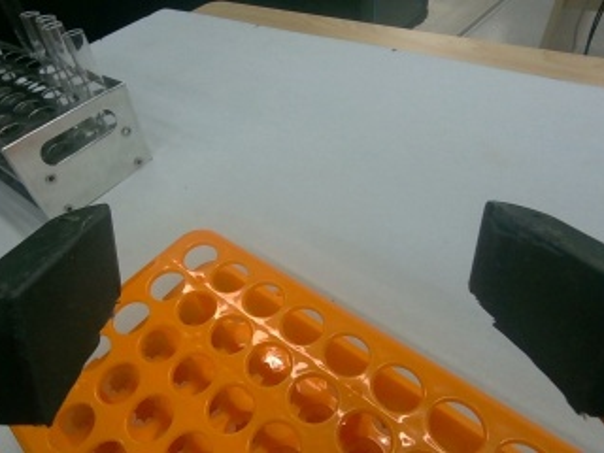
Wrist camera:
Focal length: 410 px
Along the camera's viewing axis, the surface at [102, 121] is 30.6cm out.
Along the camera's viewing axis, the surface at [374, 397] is 15.4cm out.
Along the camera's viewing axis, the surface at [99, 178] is 31.4cm out.
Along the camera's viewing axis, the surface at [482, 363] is 21.1cm out.
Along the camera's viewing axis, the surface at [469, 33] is 204.8cm out.
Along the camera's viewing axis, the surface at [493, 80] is 39.8cm out.
